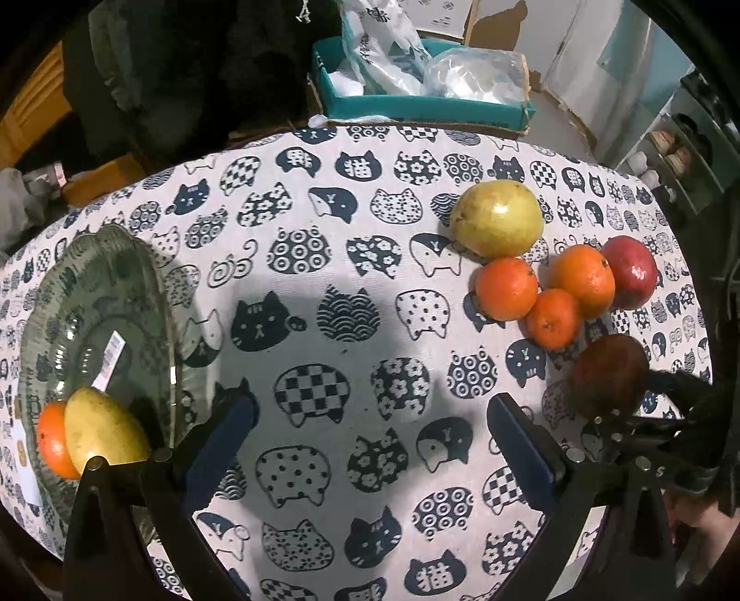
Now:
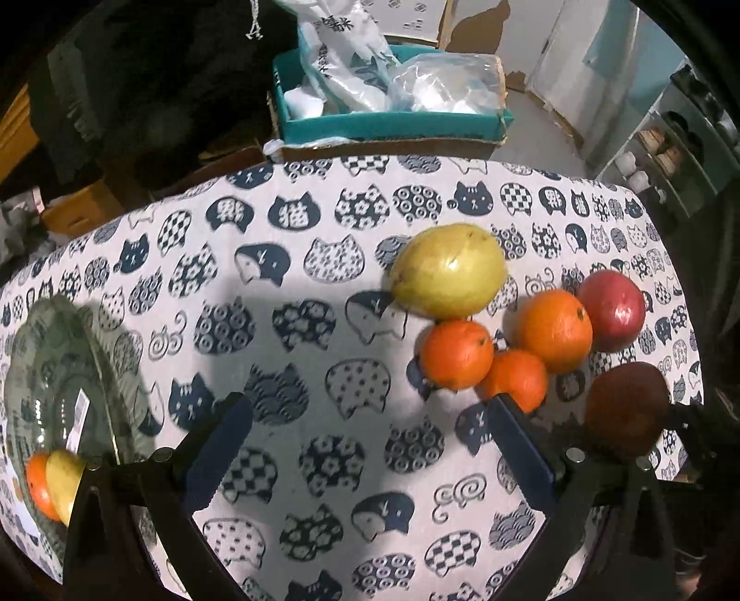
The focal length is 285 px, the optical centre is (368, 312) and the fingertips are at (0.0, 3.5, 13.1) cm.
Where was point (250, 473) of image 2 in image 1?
[322, 391]
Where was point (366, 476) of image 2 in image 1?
[431, 400]
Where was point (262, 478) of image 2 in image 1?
[334, 396]
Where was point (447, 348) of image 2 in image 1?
[501, 277]
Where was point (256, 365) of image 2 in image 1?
[332, 286]
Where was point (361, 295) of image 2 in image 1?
[422, 236]
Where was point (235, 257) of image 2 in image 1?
[308, 195]
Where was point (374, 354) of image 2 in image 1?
[435, 287]
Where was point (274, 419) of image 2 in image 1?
[348, 336]
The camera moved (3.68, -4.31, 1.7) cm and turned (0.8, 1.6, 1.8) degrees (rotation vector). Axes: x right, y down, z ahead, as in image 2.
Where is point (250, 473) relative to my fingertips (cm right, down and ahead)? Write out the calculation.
Same point in image 1: (322, 391)
Lens distortion: too large to triangulate
Depth: about 12.8 cm
Right of the camera: about -6.4 cm
Down from the camera: about 8.9 cm
Offset = (right, down, depth) - fingertips = (-6.4, 8.9, 12.8) - (0.0, 3.5, 13.1) = (-6.4, 5.4, -0.3) cm
Would closing now pinch that exact spot? no
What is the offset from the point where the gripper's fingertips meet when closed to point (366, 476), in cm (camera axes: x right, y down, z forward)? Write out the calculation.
Same point in image 1: (431, 400)
Lens distortion: too large to triangulate
Depth: about 14.9 cm
Right of the camera: about -0.1 cm
Down from the camera: about 9.8 cm
Offset = (right, down, depth) - fingertips = (-0.1, 9.8, 14.9) - (0.0, 3.5, 13.1) = (-0.1, 6.3, 1.8) cm
Would closing now pinch that exact spot? no
